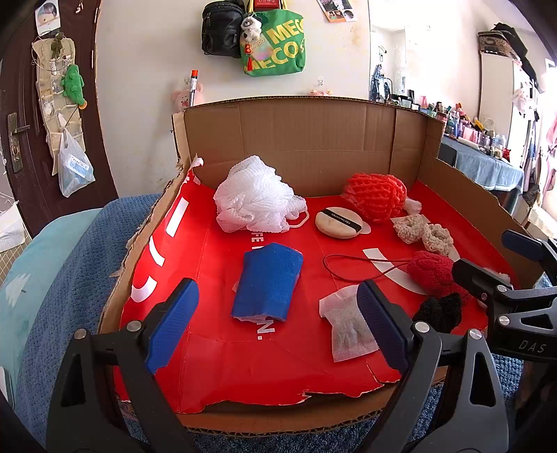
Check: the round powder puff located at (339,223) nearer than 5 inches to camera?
no
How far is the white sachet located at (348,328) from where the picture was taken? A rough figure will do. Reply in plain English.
Measured from the camera, the white sachet located at (348,328) is 5 inches away.
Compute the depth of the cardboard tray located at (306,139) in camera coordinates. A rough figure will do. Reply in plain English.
The picture puts the cardboard tray located at (306,139) at a depth of 10 inches.
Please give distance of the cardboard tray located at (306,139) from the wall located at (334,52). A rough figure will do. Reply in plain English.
The distance separating the cardboard tray located at (306,139) and the wall located at (334,52) is roughly 45 inches.
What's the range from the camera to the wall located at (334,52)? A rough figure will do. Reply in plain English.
Along the camera's viewing axis, the wall located at (334,52) is 36 inches out.
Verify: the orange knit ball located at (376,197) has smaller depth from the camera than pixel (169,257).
no
